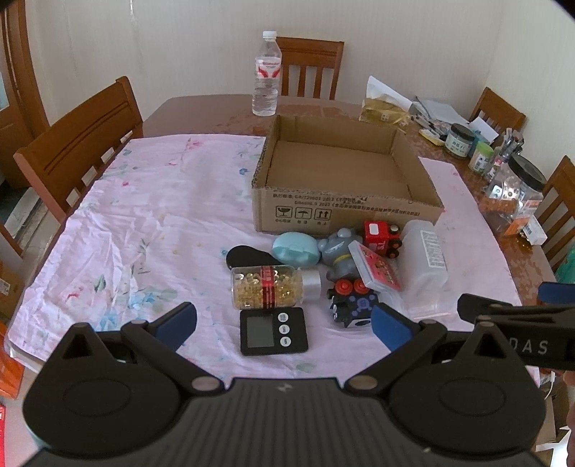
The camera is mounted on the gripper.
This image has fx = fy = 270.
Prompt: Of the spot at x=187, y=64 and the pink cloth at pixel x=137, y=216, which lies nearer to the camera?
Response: pink cloth at pixel x=137, y=216

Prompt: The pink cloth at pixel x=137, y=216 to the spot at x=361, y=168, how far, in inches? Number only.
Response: 15.4

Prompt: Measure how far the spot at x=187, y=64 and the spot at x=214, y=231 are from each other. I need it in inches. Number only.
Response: 50.7

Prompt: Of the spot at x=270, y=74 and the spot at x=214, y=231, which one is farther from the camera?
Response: spot at x=270, y=74

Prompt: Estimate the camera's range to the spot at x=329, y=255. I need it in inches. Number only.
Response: 12.1

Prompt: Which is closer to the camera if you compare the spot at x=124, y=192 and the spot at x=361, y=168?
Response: spot at x=124, y=192

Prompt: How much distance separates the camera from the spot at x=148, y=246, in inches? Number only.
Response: 12.9

